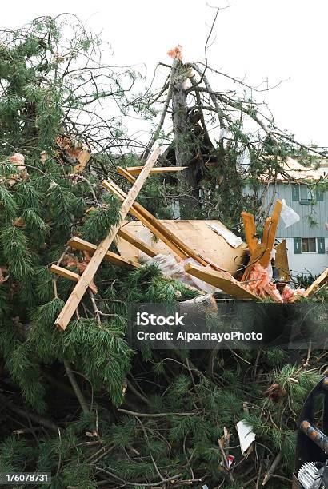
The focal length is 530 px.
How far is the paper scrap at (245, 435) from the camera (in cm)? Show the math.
Endpoints: (239, 421), (246, 453)
True size ~ 18.4 cm
Size in the image = sqrt((246 - 239)**2 + (453 - 421)**2) = 33 px
Depth = focal length * true size / size in the image = 530 * 18.4 / 33 = 295.5 cm
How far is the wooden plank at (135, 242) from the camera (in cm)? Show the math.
Endpoints: (118, 230), (155, 256)
True size ~ 31.5 cm
Size in the image = sqrt((155 - 118)**2 + (256 - 230)**2) = 45 px
Depth = focal length * true size / size in the image = 530 * 31.5 / 45 = 371.0 cm
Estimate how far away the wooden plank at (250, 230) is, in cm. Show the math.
Endpoints: (244, 211), (253, 253)
True size ~ 34.7 cm
Size in the image = sqrt((253 - 244)**2 + (253 - 211)**2) = 43 px
Depth = focal length * true size / size in the image = 530 * 34.7 / 43 = 427.7 cm
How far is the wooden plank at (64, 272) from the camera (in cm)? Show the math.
Endpoints: (50, 267), (79, 279)
True size ~ 17.1 cm
Size in the image = sqrt((79 - 50)**2 + (279 - 267)**2) = 31 px
Depth = focal length * true size / size in the image = 530 * 17.1 / 31 = 292.4 cm
